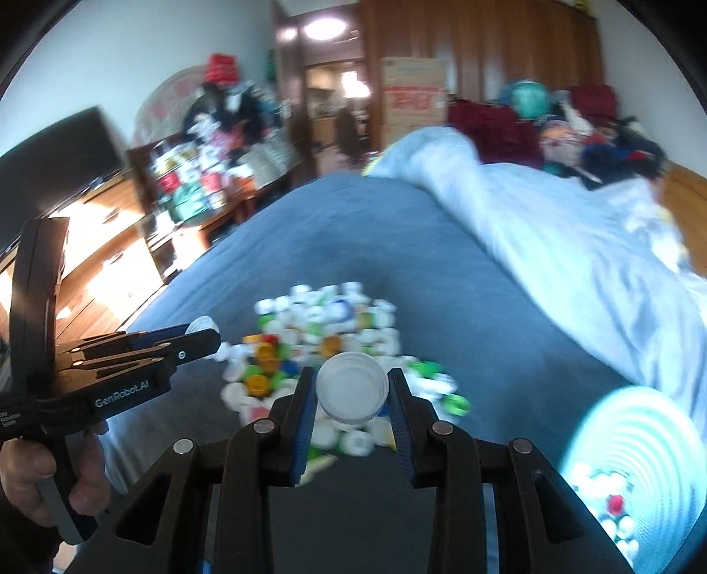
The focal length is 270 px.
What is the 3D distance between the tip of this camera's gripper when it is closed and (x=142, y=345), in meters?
0.156

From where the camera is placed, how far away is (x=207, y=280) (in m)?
0.590

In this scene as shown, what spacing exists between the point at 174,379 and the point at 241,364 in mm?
129

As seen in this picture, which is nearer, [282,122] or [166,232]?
[166,232]

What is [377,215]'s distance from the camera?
83.3 centimetres

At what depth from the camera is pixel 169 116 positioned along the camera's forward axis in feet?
3.608

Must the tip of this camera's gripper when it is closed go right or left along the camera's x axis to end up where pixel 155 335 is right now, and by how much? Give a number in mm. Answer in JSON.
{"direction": "left", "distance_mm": 148}

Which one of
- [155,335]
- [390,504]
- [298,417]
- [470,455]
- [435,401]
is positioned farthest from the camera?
[435,401]

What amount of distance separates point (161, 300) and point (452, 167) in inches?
36.98

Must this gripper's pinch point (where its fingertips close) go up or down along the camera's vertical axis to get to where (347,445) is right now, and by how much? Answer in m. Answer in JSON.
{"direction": "down", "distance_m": 0.119}

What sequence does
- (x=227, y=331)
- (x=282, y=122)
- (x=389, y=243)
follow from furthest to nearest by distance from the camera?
1. (x=282, y=122)
2. (x=389, y=243)
3. (x=227, y=331)

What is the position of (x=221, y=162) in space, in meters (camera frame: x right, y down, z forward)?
(-0.776, -0.881, 1.373)

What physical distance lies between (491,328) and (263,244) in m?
0.598

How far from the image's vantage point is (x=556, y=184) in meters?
0.824

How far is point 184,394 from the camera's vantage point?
34.7 cm

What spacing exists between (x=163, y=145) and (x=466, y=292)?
5.690 feet

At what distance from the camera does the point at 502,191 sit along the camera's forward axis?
0.771m

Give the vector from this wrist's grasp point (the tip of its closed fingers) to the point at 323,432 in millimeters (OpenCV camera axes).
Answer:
(-29, 112, 167)

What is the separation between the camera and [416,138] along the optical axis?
42.54 inches

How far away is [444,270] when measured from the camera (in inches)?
23.15

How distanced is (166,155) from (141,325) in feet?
3.822

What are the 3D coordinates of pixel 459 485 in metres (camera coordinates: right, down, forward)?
(0.027, 0.044, 0.052)

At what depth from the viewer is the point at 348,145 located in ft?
11.599

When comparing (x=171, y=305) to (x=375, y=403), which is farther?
(x=171, y=305)

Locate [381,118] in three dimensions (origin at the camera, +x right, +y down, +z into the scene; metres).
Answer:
(0.219, -1.203, 1.435)

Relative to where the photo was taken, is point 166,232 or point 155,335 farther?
point 166,232

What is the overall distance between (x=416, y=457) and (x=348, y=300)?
403mm
